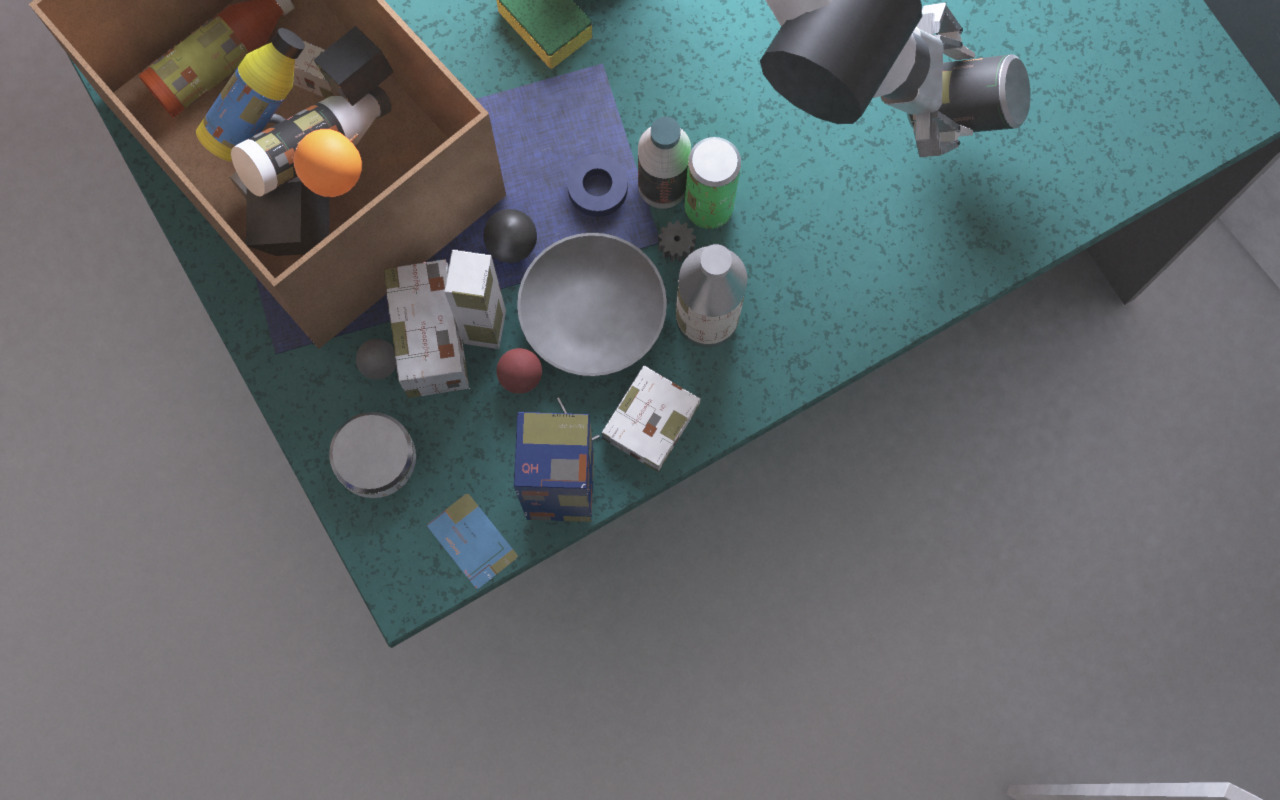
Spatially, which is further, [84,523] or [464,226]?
[84,523]

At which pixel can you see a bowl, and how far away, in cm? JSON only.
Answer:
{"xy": [592, 304], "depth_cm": 172.9}

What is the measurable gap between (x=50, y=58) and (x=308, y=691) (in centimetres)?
105.7

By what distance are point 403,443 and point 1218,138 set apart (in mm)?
942

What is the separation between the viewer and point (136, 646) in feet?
7.54

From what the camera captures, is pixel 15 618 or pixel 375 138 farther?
pixel 15 618

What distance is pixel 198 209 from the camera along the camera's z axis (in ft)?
5.69

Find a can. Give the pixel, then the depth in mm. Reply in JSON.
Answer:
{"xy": [712, 182], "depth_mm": 1627}

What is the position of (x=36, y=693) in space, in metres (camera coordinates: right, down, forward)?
(-0.845, 0.411, 2.282)

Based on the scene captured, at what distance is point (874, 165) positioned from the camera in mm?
1773

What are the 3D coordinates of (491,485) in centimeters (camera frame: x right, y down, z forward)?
(-15.4, 8.9, 168.9)

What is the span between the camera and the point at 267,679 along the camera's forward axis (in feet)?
7.50

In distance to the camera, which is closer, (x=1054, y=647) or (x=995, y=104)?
(x=995, y=104)

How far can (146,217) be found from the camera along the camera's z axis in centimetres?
244.6

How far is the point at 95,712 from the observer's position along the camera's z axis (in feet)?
7.47

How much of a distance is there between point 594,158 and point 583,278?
0.13m

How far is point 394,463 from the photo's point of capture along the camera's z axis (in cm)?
165.9

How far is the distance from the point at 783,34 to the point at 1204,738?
1.33m

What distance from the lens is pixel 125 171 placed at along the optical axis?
2463 mm
